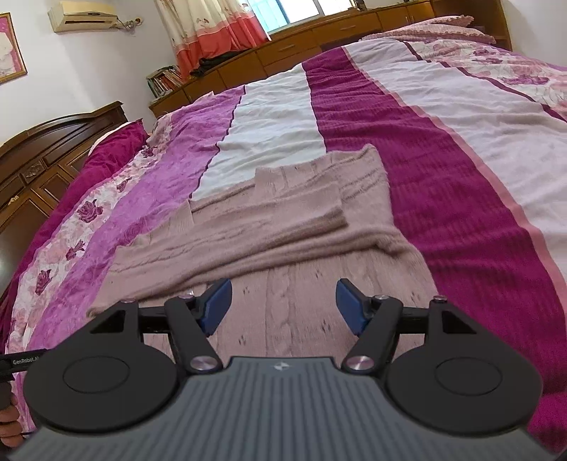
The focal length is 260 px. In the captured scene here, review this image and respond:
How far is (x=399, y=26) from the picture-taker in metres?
1.672

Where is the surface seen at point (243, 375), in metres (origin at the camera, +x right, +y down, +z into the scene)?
(-0.008, 0.034, 0.051)

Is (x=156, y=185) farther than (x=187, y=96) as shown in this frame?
No

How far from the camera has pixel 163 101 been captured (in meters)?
2.247

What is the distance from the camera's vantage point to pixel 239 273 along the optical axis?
0.867ft

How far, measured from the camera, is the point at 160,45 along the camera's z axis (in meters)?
2.184

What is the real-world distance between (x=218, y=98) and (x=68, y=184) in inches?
37.75

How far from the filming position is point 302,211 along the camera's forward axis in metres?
0.293

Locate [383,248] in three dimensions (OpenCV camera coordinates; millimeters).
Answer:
(86, 23, 212)

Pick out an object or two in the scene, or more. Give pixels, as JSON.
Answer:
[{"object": "curtained window", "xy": [212, 28]}]

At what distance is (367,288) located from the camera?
0.190m

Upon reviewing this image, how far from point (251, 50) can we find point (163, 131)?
4.357ft

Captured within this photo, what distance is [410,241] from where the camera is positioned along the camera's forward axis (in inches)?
8.54

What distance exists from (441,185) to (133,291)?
40.4 centimetres

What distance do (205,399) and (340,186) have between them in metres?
0.287

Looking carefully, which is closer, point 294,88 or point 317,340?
point 317,340

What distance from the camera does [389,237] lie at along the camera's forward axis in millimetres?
209

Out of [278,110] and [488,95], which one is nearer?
[488,95]
